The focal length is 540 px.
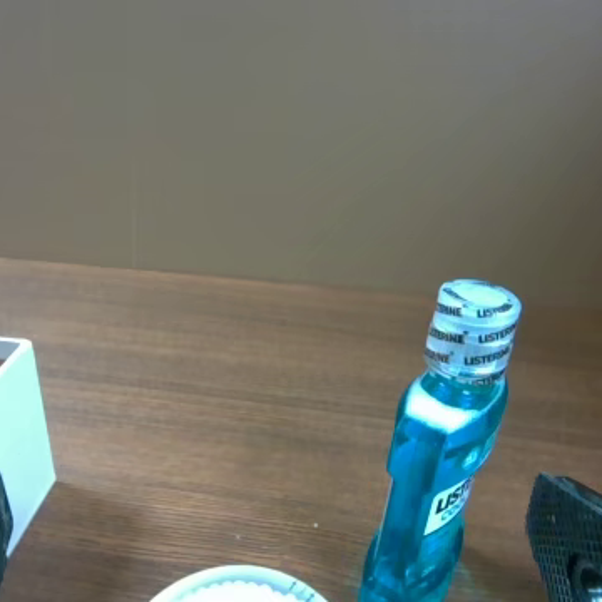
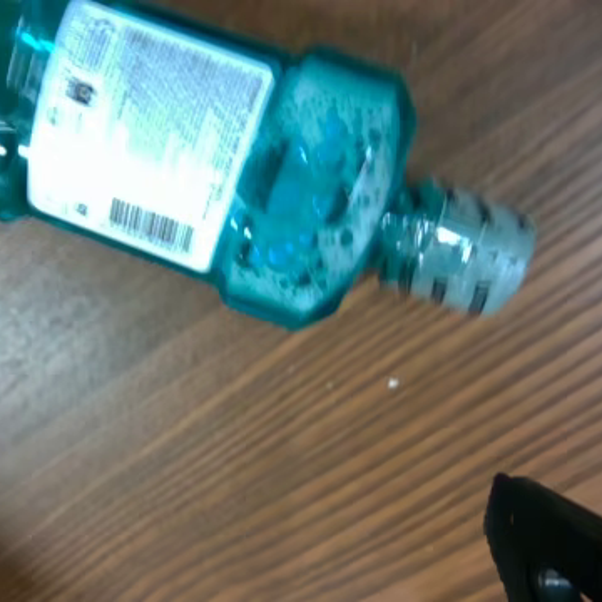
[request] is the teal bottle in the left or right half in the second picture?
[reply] left
